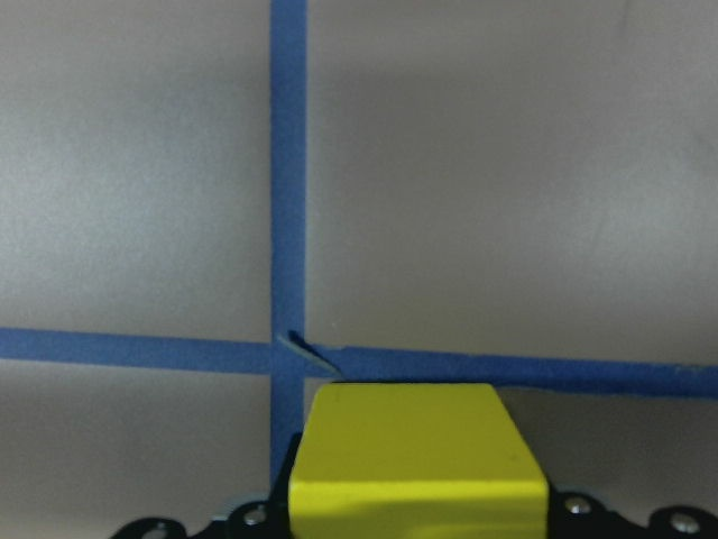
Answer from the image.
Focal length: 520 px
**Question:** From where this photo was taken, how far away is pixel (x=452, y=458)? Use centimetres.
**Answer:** 12 cm

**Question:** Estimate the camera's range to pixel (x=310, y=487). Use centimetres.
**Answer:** 11 cm

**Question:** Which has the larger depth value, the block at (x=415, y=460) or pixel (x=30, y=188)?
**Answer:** pixel (x=30, y=188)

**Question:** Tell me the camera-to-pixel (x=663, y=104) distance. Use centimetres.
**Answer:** 14 cm

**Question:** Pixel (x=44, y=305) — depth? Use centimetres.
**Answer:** 17 cm

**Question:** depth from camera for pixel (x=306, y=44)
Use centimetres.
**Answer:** 15 cm

